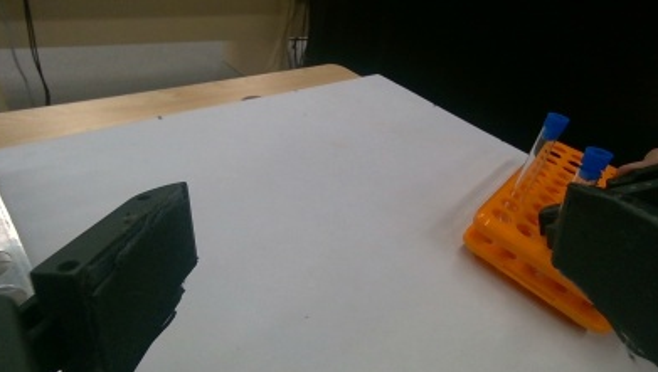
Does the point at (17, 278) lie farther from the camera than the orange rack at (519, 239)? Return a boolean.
False

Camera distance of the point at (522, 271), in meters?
0.294 meters

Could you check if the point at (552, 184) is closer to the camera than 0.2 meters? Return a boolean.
False

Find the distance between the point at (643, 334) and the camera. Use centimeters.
6.9 centimeters

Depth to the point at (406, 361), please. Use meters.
0.236 meters

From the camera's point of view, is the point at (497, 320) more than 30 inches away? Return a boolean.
False

